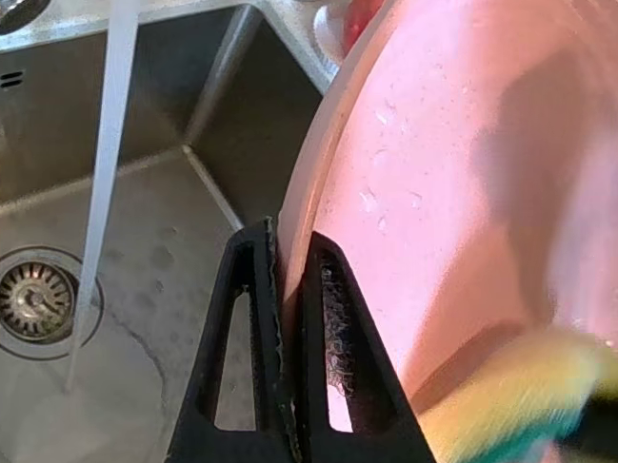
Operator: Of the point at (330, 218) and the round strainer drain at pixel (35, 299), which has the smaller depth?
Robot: point at (330, 218)
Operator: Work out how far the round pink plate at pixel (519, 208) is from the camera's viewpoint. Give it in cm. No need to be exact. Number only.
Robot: 21
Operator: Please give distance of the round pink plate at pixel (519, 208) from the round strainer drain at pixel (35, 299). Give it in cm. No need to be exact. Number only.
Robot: 46
